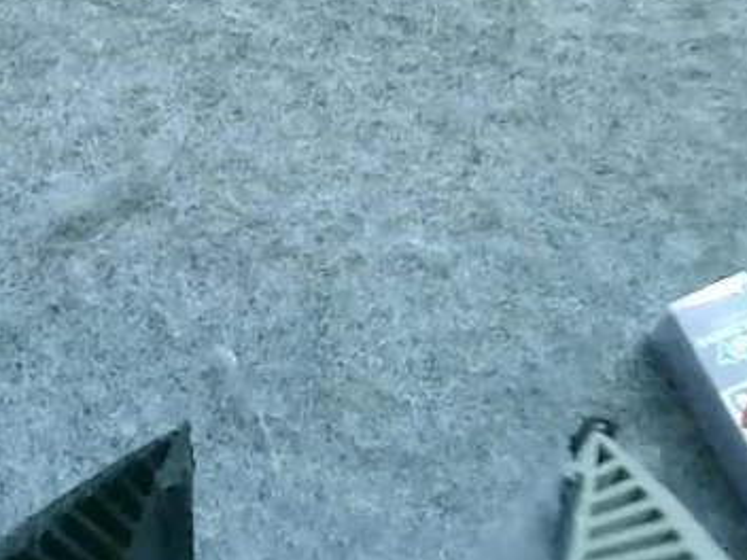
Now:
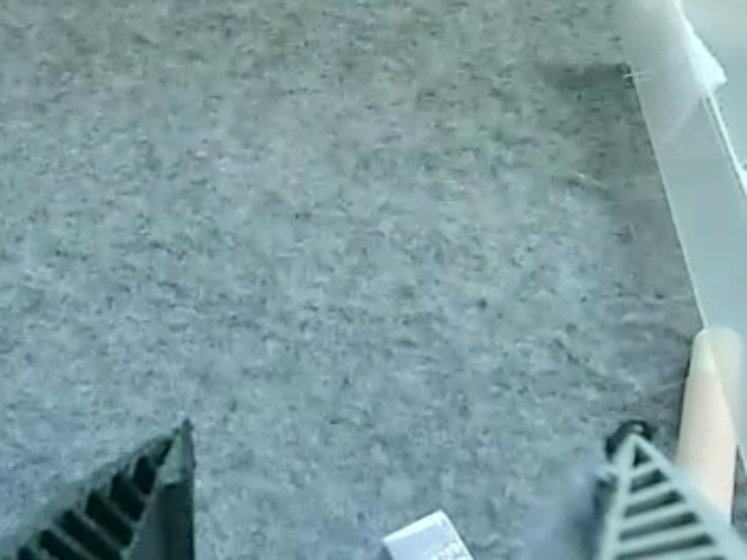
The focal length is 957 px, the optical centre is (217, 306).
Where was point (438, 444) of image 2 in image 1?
[735, 195]
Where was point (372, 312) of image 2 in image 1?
[651, 38]
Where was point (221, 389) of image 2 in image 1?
[461, 138]
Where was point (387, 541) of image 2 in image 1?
[674, 309]
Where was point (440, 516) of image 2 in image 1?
[744, 279]
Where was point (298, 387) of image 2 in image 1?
[555, 133]
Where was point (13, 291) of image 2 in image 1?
[216, 37]
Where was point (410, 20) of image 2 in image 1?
out of view
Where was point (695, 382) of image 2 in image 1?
out of view
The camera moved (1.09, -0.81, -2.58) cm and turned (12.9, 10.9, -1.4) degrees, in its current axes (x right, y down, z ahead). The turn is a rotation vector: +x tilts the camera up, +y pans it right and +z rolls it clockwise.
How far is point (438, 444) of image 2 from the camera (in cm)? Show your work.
In image 1: (735, 195)
Lens distortion: small
With the camera's turn undone = (735, 195) rotated by (-12.9, -10.9, 1.4) degrees = (519, 422)
Disparity in x = 519 - 438 = 81 px
Pixels from centre = 519 - 217 = 302 px
Depth = (focal length × move right - pixels from centre × move ahead) / disparity = (957 × 1.09 - 302 × (-2.58)) / 81 = (1043.13 - (-779.16)) / 81 = 1822.29 / 81 = 22.5 cm
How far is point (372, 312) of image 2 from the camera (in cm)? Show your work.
In image 1: (651, 38)
Lens distortion: small
With the camera's turn undone = (651, 38) rotated by (-12.9, -10.9, 1.4) degrees = (439, 278)
Disparity in x = 439 - 372 = 67 px
Pixels from centre = 439 - 217 = 222 px
Depth = (focal length × move right - pixels from centre × move ahead) / disparity = (957 × 1.09 - 222 × (-2.58)) / 67 = (1043.13 - (-572.76)) / 67 = 1615.89 / 67 = 24.1 cm
